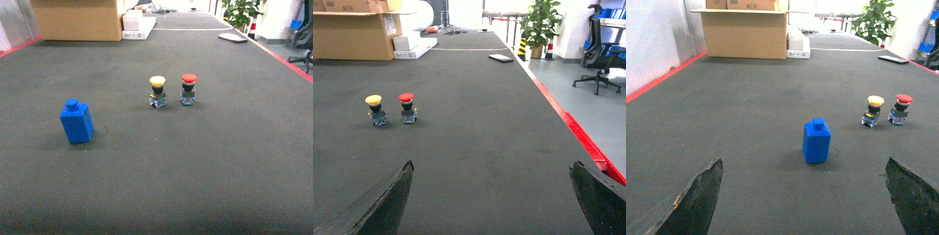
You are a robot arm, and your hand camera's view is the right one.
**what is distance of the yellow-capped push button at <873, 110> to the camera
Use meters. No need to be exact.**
The depth is 0.52 m.

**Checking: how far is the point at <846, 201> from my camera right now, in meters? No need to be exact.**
That's 0.34 m.

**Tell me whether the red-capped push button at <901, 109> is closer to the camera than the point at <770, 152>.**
no

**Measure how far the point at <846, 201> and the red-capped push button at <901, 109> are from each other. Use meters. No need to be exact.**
Around 0.33 m, point to point.

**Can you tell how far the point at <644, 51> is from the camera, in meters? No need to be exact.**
0.78 m or so.

